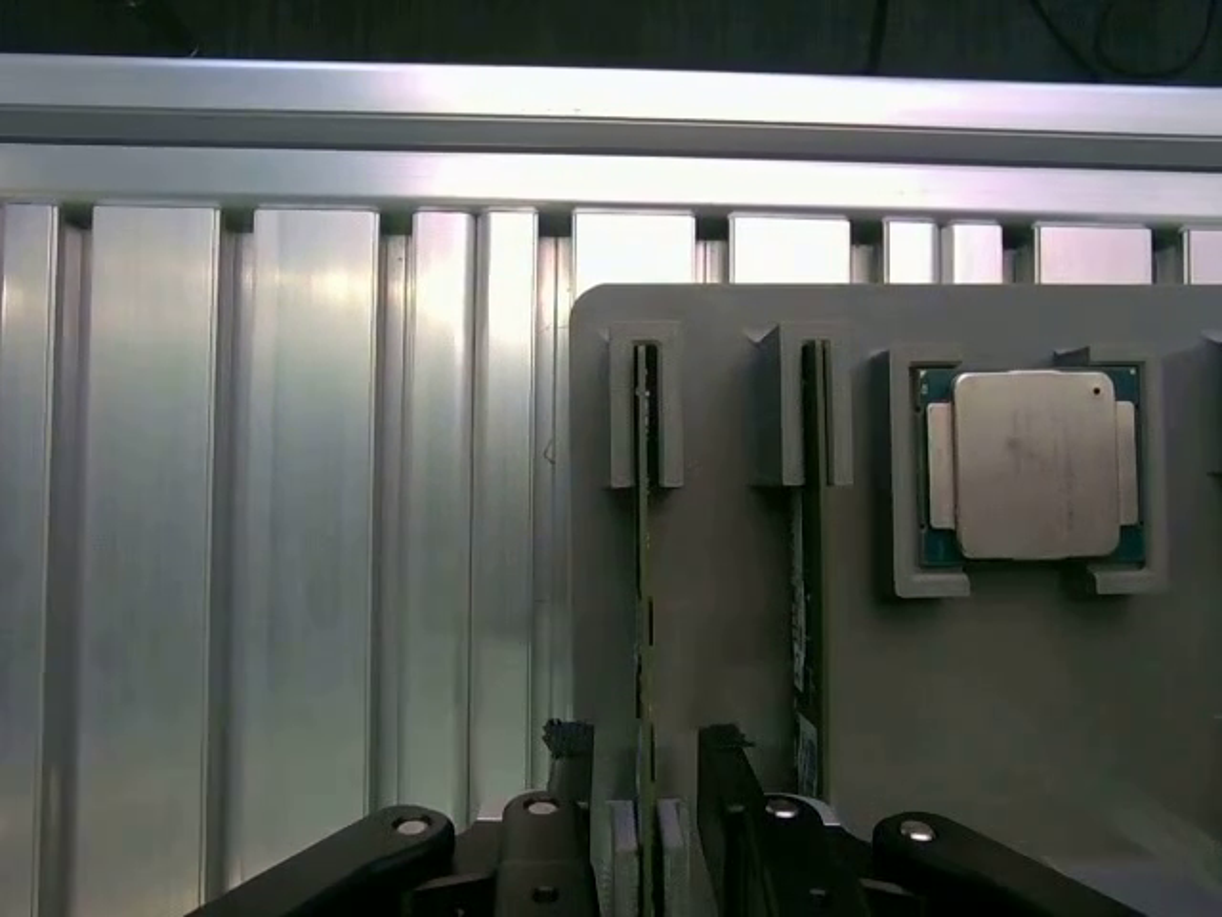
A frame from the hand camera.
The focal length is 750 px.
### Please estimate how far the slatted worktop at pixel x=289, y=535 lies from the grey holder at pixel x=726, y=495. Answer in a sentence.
In the real scene, the slatted worktop at pixel x=289, y=535 and the grey holder at pixel x=726, y=495 are separated by 108 mm, point to point.

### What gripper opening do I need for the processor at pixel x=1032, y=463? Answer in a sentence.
The estimated width of the processor at pixel x=1032, y=463 is 50 mm.

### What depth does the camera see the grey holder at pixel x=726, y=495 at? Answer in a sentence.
The grey holder at pixel x=726, y=495 appears at a camera distance of 181 mm.

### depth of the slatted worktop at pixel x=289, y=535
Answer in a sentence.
The range from the camera to the slatted worktop at pixel x=289, y=535 is 185 mm.

